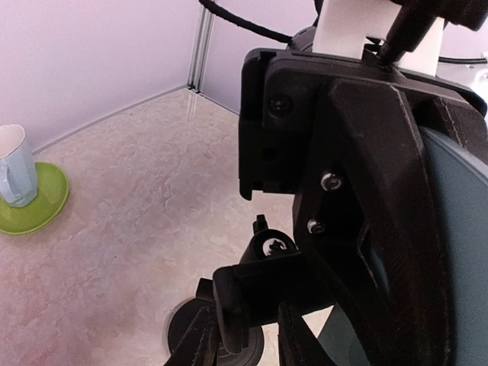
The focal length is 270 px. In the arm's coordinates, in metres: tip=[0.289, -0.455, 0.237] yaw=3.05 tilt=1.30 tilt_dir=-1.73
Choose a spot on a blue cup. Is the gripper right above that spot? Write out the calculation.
Blue cup: pixel (17, 165)
Spot straight below the gripper: (248, 316)
Offset right in the picture ≈ -0.282 m
Offset up in the picture ≈ 0.184 m
Picture right, in the arm's axes = (cos(yaw), sin(yaw)) = (cos(3.05), sin(3.05)) = (-0.996, 0.091)
Picture up, in the arm's axes = (-sin(yaw), cos(yaw)) = (-0.091, -0.996)
Move = offset right × picture right + offset up × picture up = -0.282 × (-0.996, 0.091) + 0.184 × (-0.091, -0.996) = (0.264, -0.209) m
Target = tip + move = (0.289, -0.455) + (0.264, -0.209) = (0.553, -0.664) m
Distance to move = √(0.264² + (-0.209)²) = 0.337 m
Lined up (within 0.02 m)? 0.337 ≥ 0.02, so no
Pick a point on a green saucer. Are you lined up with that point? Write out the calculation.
Green saucer: pixel (17, 221)
Spot straight below the gripper: (248, 316)
Offset right in the picture ≈ -0.299 m
Offset up in the picture ≈ 0.152 m
Picture right, in the arm's axes = (cos(yaw), sin(yaw)) = (cos(3.05), sin(3.05)) = (-0.996, 0.091)
Picture up, in the arm's axes = (-sin(yaw), cos(yaw)) = (-0.091, -0.996)
Move = offset right × picture right + offset up × picture up = -0.299 × (-0.996, 0.091) + 0.152 × (-0.091, -0.996) = (0.284, -0.179) m
Target = tip + move = (0.289, -0.455) + (0.284, -0.179) = (0.573, -0.634) m
Distance to move = √(0.284² + (-0.179)²) = 0.336 m
Lined up (within 0.02 m)? 0.336 ≥ 0.02, so no
